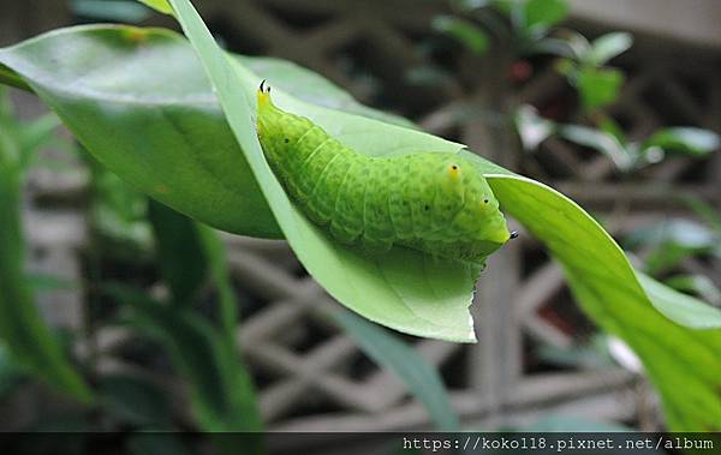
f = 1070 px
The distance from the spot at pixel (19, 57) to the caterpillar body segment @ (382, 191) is 4.9 cm.
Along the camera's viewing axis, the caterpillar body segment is 13.7 cm out.
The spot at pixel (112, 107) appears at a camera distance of 13.3 cm.
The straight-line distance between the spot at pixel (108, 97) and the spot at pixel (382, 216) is 3.8 cm.
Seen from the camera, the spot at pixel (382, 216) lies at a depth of 13.6 cm.
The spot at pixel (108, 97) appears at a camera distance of 13.4 cm.
